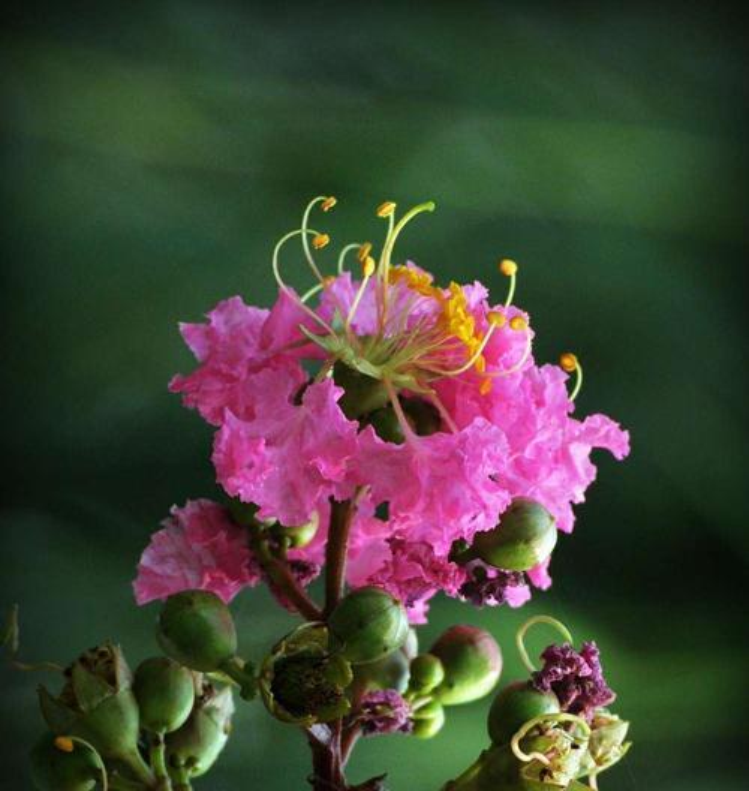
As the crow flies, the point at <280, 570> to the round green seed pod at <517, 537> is 24 millimetres.
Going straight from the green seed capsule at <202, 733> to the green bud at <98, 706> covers 12 millimetres.
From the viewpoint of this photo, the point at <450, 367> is 173 millimetres away.
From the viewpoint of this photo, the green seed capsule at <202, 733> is 173 millimetres away.
